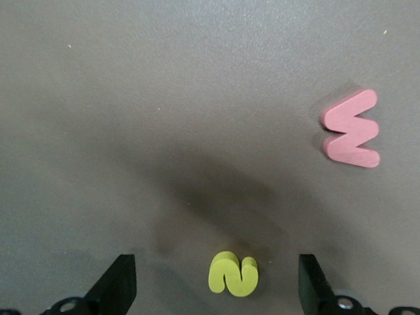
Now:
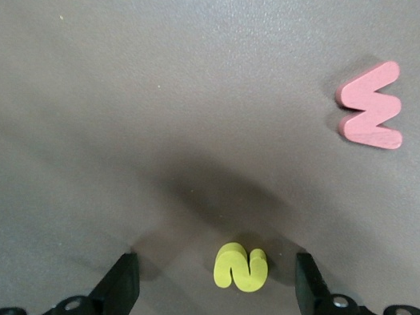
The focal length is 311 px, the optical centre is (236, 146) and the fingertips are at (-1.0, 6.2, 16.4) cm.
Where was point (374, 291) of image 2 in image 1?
[371, 294]
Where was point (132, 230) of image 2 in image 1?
[130, 230]
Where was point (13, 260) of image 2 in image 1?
[9, 260]
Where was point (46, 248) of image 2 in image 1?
[43, 247]
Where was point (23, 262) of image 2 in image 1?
[20, 263]
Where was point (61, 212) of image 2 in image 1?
[59, 211]
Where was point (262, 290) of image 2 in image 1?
[253, 295]
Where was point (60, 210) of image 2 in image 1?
[59, 209]
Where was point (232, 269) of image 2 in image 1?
[225, 276]
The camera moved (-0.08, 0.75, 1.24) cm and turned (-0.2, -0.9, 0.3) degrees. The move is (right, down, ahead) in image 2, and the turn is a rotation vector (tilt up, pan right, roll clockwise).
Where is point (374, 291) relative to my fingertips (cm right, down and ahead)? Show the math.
Match in image 1: (371, 294)
Lens distortion: small
Corrected for the turn = (371, 294) rotated by (0.2, 0.9, -0.3) degrees = (377, 293)
Shift in x = 377 - 374 = 3 px, too small to triangulate
Depth ~ 15.1 cm
Right of the camera = (x - centre x) * depth / focal length = (374 - 236) * 15.1 / 311 = 6.7 cm
Down from the camera = (y - centre y) * depth / focal length = (291 - 146) * 15.1 / 311 = 7.0 cm
From the fingertips = (right, down, depth) - fingertips = (6.7, 7.0, 15.1) - (-1.0, 6.2, 16.4) = (7.7, 0.8, -1.3) cm
Between the fingers? no
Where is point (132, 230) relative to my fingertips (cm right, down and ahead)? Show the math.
Match in image 1: (130, 230)
Lens distortion: small
Corrected for the turn = (130, 230) rotated by (0.2, 0.9, -0.3) degrees = (136, 229)
Shift in x = 136 - 132 = 4 px, too small to triangulate
Depth ~ 14.6 cm
Right of the camera = (x - centre x) * depth / focal length = (132 - 236) * 14.6 / 311 = -4.9 cm
Down from the camera = (y - centre y) * depth / focal length = (230 - 146) * 14.6 / 311 = 3.9 cm
From the fingertips = (right, down, depth) - fingertips = (-4.9, 3.9, 14.6) - (-1.0, 6.2, 16.4) = (-3.9, -2.3, -1.8) cm
Between the fingers? no
